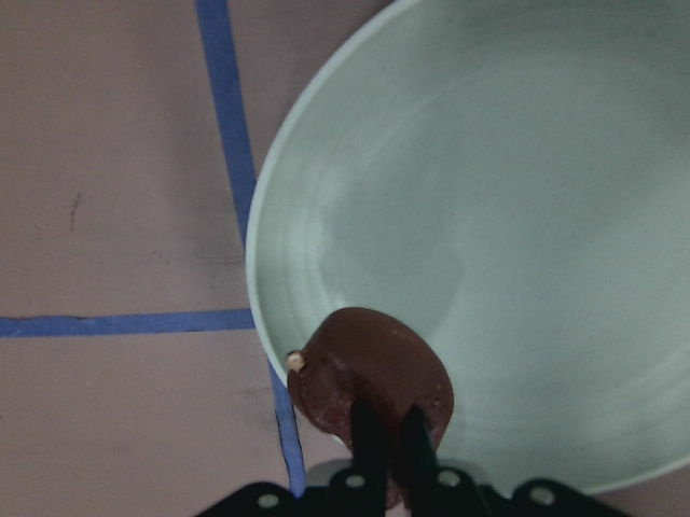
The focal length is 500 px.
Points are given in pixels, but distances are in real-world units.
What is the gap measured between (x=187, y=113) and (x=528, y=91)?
0.114 metres

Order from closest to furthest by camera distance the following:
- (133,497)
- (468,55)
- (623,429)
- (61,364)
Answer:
(468,55) < (623,429) < (61,364) < (133,497)

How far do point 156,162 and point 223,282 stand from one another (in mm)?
53

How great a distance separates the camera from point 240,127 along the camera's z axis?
173mm

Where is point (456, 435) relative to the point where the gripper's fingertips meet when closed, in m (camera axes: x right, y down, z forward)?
(0.035, 0.019, 0.056)

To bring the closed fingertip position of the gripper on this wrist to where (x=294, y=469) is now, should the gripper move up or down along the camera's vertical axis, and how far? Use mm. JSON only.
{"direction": "down", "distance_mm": 47}

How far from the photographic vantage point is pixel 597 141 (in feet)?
0.536

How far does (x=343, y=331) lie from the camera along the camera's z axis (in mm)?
152

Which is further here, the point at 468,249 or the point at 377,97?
the point at 468,249

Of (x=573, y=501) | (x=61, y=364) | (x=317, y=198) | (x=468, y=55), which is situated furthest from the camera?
(x=61, y=364)

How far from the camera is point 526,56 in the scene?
0.153 metres

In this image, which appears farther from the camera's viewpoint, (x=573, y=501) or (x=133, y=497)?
(x=133, y=497)

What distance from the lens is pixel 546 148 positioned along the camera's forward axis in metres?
0.165

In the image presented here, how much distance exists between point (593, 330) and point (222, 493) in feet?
0.654

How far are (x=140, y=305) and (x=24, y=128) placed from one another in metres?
0.080

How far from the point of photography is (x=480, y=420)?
21.6 centimetres

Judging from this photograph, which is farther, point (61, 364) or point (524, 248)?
point (61, 364)

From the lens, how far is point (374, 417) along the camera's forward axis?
146 mm

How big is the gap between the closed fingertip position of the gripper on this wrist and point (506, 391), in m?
0.074

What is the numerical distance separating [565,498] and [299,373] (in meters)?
0.081

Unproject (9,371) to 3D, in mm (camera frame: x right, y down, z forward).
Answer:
(-161, 54, 234)

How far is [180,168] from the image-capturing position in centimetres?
18.2

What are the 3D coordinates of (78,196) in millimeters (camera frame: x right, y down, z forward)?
(-104, -23, 191)

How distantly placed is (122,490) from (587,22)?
298 mm

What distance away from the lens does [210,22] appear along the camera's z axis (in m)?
0.159

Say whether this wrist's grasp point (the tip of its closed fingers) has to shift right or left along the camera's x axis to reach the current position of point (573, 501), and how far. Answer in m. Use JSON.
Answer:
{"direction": "right", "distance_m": 0.034}

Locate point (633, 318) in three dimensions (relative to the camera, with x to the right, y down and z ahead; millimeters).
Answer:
(109, 23, 191)
